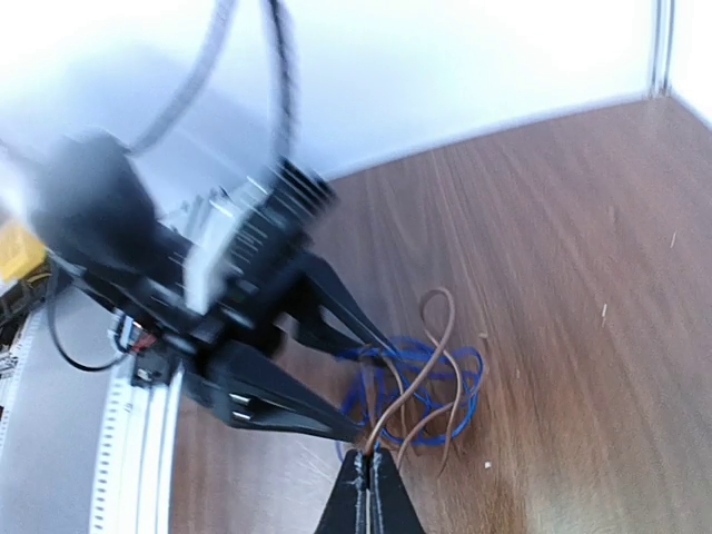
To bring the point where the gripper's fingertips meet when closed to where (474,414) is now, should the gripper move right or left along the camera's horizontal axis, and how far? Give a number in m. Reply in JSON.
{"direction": "right", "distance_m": 0.082}

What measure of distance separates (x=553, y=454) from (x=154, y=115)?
0.588 m

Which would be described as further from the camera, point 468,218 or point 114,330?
point 114,330

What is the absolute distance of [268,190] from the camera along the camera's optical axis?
0.138 meters

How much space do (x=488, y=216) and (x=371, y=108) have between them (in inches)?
8.70

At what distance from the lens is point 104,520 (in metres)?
0.277

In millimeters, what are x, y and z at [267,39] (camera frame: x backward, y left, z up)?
(-384, 111, 267)

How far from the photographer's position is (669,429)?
0.623 feet

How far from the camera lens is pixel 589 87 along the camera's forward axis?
1.456ft

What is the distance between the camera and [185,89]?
1.382 feet

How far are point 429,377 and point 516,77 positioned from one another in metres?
0.406

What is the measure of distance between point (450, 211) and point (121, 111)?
18.15 inches

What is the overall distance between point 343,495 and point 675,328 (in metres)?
0.303

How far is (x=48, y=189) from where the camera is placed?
14.4 cm

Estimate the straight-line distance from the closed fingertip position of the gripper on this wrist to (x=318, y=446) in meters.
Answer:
0.210

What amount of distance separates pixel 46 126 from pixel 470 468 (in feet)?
2.285

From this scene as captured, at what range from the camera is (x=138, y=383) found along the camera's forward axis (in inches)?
14.52

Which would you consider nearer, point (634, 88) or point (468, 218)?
point (468, 218)

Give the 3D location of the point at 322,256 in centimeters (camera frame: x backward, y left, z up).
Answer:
(-40.2, 4.2, 0.9)

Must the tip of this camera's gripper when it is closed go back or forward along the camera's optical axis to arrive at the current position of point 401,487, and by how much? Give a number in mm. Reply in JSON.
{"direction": "back", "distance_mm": 21}

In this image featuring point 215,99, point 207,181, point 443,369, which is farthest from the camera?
point 207,181

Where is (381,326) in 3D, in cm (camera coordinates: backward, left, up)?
(-32.8, -1.7, -5.4)

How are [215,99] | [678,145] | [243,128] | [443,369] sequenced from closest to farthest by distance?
[443,369] < [678,145] < [215,99] < [243,128]

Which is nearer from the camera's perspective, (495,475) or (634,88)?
(495,475)

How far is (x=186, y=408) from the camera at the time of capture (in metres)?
0.339

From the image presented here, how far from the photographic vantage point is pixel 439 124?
1.596 feet

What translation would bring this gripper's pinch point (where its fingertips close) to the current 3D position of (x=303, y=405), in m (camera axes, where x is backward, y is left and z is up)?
(-0.081, 0.030, -0.014)
